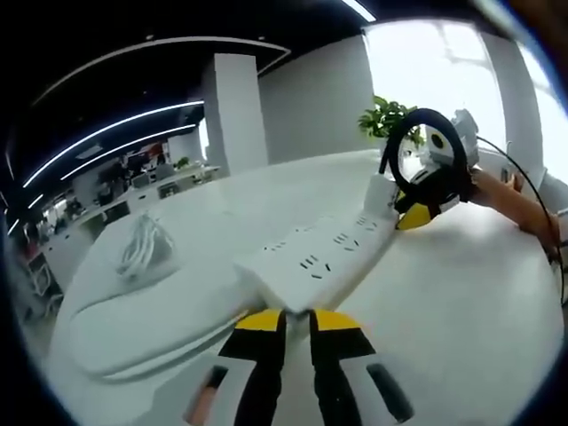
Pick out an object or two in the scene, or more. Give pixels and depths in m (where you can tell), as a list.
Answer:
- green plant (387, 115): 0.761 m
- white desk (444, 302): 0.113 m
- white coiled charger cable (142, 248)
- white power strip (319, 257): 0.148 m
- white pillar (235, 111): 2.315 m

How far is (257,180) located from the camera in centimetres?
66.2

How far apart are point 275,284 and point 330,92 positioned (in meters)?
2.846

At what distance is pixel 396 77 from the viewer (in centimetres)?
148.6

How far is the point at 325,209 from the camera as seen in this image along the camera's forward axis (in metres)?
0.328

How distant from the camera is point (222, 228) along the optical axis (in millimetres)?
308

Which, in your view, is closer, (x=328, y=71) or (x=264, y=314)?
(x=264, y=314)

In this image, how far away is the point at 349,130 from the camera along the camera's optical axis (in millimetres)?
2256

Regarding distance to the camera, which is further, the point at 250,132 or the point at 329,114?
the point at 250,132

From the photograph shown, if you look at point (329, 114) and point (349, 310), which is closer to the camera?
point (349, 310)

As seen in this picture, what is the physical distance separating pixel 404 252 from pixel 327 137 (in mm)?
2703

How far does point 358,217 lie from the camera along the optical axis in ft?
0.706

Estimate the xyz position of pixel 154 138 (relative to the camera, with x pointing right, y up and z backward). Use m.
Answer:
(-3.462, 2.151, -3.379)

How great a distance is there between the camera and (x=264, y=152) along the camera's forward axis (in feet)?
9.336

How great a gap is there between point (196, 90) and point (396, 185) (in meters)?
4.296

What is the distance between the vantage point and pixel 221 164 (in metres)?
2.663

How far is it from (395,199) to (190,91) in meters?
4.510

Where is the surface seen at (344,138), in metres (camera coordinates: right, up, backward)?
(0.720, 1.186, -2.362)
